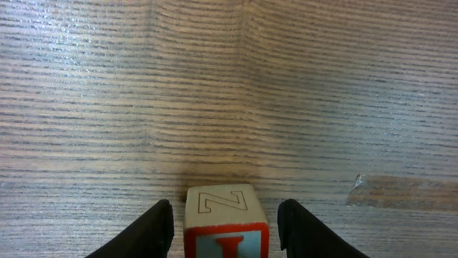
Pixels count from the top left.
Q1. How far would my fingertips travel in a straight line to get to the pale bird-marked cube? No need to be exact.
A1. Roughly 13 mm.

